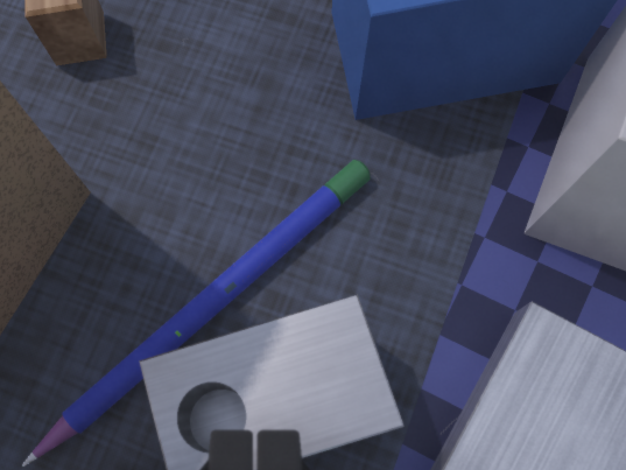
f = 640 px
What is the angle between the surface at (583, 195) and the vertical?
0°
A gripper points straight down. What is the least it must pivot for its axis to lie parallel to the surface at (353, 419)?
90°
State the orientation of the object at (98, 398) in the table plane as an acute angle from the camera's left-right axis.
43°
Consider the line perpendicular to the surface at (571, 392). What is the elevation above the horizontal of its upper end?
90°
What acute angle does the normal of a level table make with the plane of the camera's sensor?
71°
